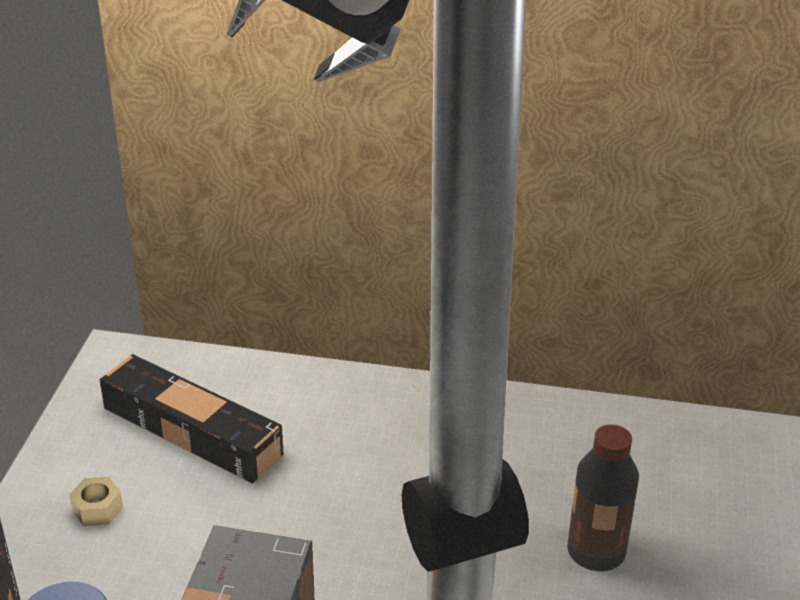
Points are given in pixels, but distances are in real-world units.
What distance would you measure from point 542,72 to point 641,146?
12.5cm

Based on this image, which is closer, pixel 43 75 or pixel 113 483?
pixel 113 483

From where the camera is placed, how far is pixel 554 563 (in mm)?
1099

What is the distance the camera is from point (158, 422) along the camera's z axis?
120.6 centimetres

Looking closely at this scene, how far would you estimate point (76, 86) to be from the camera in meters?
3.705

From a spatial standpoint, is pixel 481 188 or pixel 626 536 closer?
pixel 481 188

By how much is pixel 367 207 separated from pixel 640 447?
1.279ft

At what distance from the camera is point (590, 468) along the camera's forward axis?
3.423 feet

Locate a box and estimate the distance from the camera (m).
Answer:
(193,417), 1.183 m

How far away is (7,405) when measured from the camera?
260.5 cm

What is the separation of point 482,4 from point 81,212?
8.735ft

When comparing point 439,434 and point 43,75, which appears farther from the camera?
point 43,75

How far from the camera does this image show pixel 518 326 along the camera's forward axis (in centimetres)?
143.9

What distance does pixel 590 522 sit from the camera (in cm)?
106.2

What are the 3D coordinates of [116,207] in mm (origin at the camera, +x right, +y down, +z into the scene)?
(-702, -229, 3197)

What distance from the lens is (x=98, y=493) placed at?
45.22 inches

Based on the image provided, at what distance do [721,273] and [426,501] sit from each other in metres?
0.621

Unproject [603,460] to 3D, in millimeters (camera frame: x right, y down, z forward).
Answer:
(163, 129, 1035)
